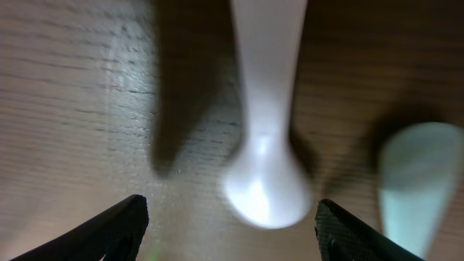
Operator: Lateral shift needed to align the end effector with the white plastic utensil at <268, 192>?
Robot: 0.6 inches to the right
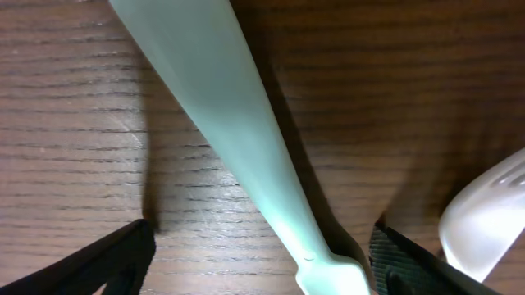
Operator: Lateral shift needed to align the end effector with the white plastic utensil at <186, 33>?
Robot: 0.6 inches to the left
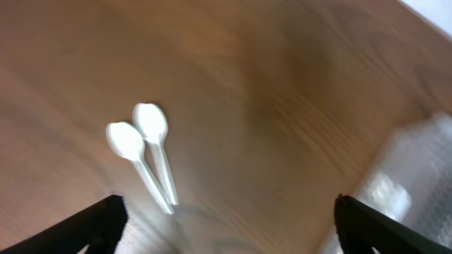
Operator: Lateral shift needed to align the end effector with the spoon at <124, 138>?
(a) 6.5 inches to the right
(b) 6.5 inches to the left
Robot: (b)
